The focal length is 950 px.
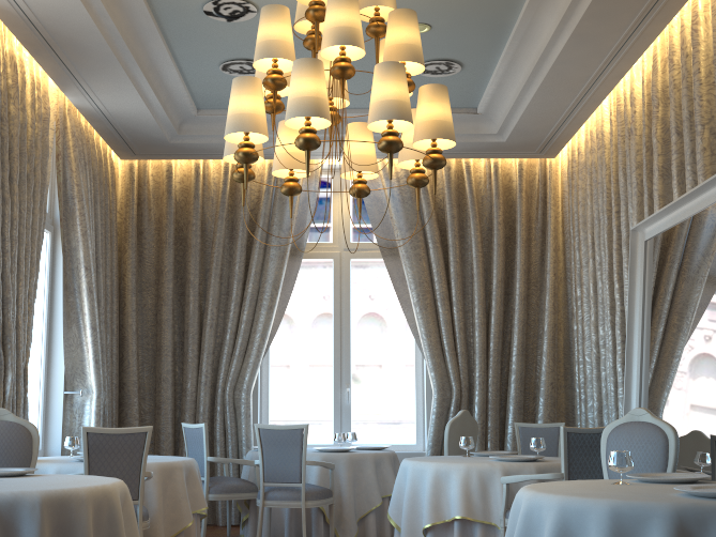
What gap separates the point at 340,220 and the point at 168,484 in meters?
4.71

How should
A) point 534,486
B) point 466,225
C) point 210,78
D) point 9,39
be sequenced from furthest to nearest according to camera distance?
point 466,225, point 210,78, point 9,39, point 534,486

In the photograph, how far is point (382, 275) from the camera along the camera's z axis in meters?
17.6

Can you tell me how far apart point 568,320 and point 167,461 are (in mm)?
5213

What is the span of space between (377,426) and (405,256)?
7.22 m

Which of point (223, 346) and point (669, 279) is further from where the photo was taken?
point (223, 346)

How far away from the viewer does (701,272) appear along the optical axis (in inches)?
242

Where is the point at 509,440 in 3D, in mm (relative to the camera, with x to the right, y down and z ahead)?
(1628, 1844, 10264)

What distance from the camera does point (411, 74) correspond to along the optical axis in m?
5.81

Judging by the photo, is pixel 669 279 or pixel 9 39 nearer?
pixel 669 279

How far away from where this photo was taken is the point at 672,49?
735cm

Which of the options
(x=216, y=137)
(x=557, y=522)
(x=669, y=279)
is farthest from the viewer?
(x=216, y=137)

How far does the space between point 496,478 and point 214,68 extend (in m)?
4.43

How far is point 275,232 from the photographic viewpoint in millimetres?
10616

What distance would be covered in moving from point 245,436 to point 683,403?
518 cm

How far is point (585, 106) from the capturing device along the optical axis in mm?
9037

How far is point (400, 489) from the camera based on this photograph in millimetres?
7508

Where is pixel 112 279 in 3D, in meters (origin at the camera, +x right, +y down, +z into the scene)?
(-2.67, 0.12, 10.26)

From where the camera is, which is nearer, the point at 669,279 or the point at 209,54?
the point at 669,279

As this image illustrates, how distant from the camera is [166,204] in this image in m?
10.7

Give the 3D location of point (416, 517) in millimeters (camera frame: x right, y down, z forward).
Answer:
(444, 1886, 7225)

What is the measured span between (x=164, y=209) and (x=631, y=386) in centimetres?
568

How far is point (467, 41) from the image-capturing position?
8.09m
